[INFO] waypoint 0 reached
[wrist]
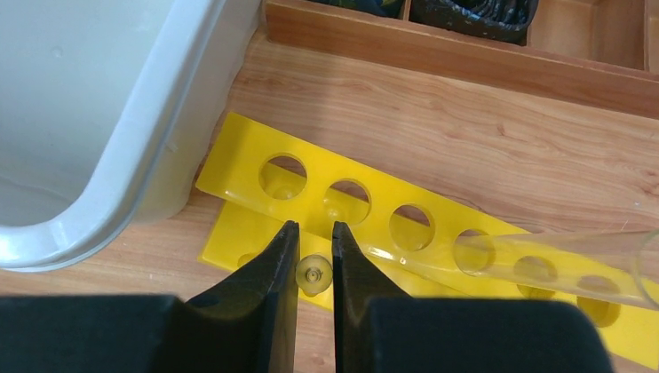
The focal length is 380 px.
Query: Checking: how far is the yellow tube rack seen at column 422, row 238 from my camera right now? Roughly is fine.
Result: ~189 millimetres.
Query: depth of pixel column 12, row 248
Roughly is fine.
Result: ~108 millimetres.
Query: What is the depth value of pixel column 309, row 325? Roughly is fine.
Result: ~251 millimetres.
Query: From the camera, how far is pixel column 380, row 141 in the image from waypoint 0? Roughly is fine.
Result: ~276 millimetres.
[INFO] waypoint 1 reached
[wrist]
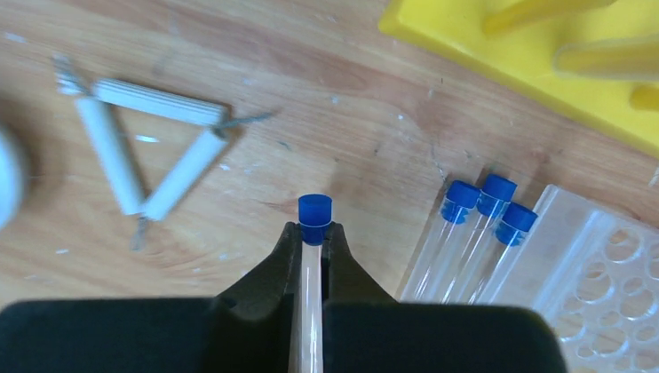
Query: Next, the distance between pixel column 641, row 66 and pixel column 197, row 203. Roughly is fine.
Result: ~173 millimetres.
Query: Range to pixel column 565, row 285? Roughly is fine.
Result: ~177 millimetres.
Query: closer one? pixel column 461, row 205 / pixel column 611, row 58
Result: Pixel column 611, row 58.
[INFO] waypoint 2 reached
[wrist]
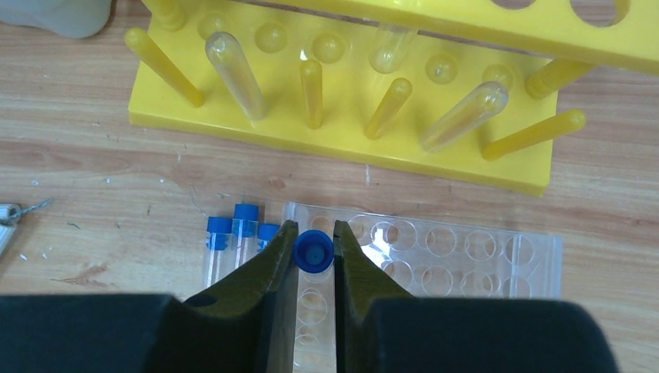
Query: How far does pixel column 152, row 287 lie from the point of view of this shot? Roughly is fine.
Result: ~205 millimetres.
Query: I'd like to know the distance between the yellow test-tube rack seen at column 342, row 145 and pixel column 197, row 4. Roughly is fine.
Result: ~112 millimetres.
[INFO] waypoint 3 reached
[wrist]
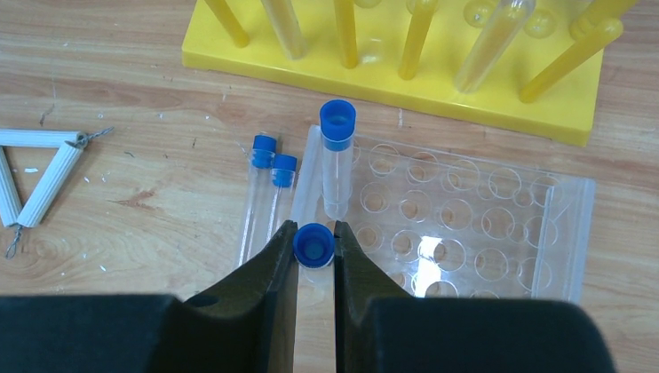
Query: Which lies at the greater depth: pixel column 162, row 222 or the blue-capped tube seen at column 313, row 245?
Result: Pixel column 162, row 222.
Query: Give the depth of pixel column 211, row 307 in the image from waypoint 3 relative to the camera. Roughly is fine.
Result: ~70 millimetres.
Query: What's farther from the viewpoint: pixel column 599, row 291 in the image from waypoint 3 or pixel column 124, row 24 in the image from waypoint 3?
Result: Pixel column 124, row 24 in the image from waypoint 3.
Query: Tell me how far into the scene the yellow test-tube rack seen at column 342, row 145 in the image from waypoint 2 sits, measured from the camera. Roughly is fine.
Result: ~203 millimetres.
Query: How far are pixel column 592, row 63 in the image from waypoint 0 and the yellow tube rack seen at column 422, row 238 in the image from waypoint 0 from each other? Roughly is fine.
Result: ~179 millimetres.
